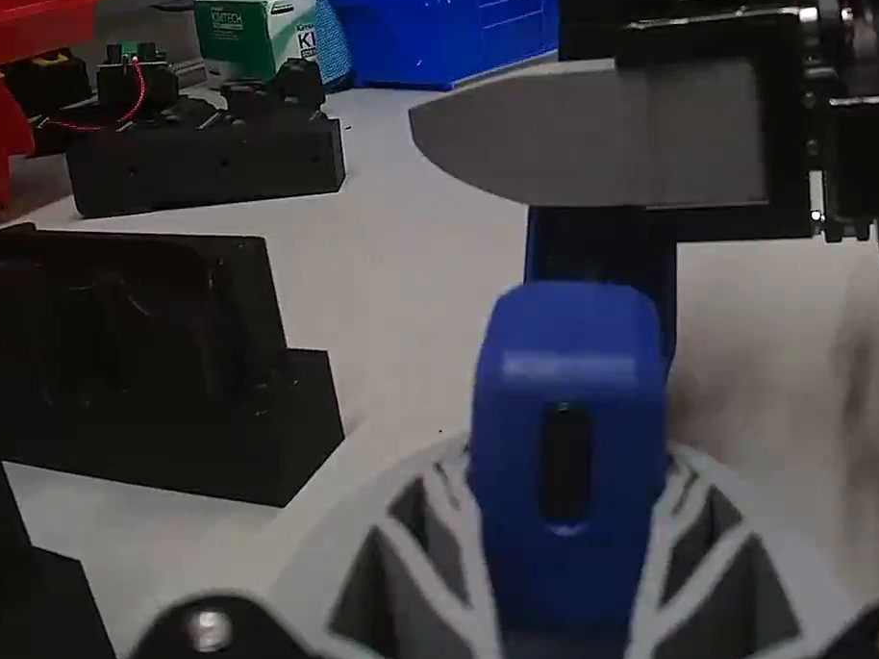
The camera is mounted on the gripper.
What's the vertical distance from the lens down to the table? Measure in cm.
approximately 13.6 centimetres

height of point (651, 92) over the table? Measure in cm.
approximately 10.2 centimetres

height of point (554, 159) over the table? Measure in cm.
approximately 9.0 centimetres

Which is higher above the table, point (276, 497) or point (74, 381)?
point (74, 381)

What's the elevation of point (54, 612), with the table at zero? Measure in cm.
approximately 2.1 centimetres

